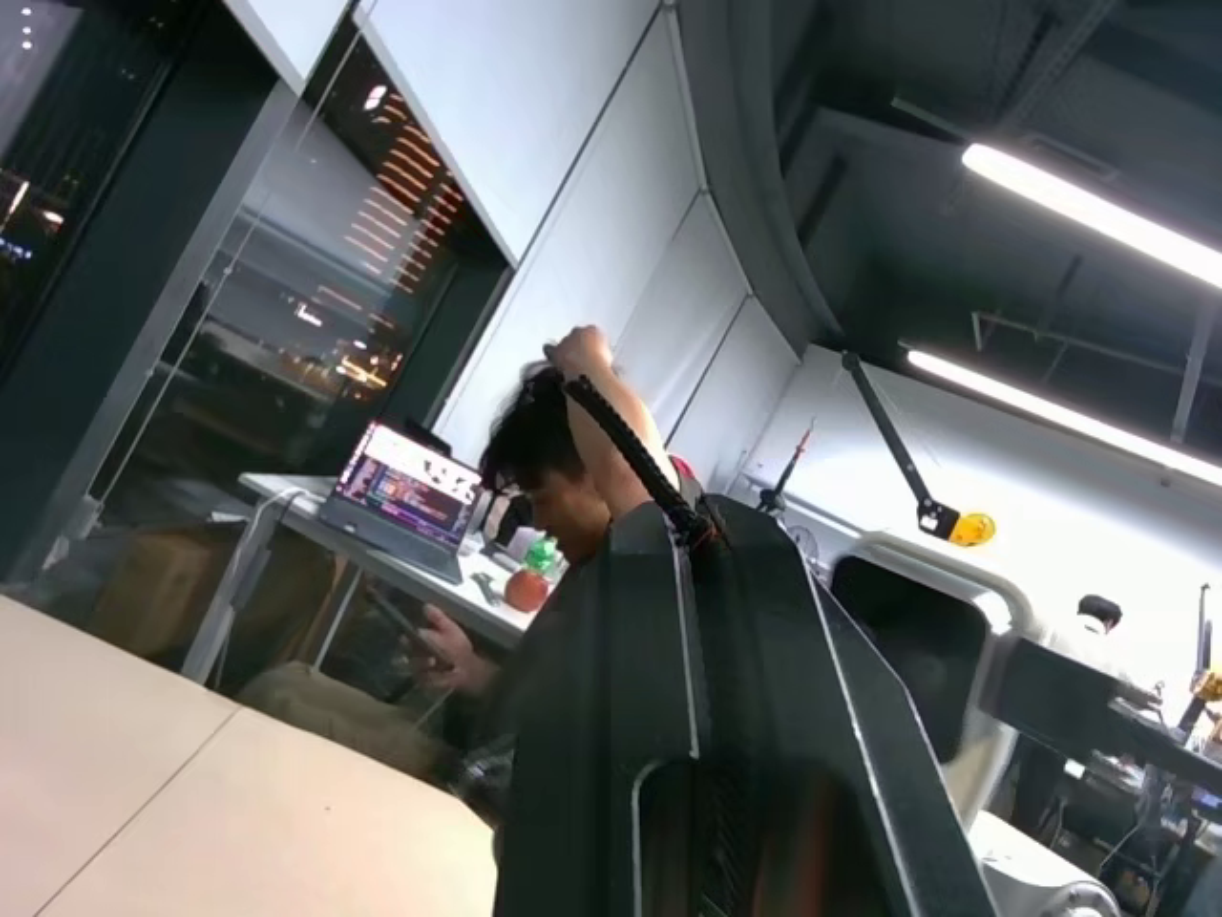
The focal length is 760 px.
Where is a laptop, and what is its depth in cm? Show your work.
Position in the image: (411, 497)
Edges: (344, 466), (467, 527)
Size in the image = sqrt((467 - 344)^2 + (527 - 466)^2) = 137 px
True size ≈ 28.0 cm
Distance = focal length * true size / size in the image = 760 * 28.0 / 137 = 155.3 cm
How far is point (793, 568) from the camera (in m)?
0.08
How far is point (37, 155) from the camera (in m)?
1.15
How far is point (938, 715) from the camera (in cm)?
15.6
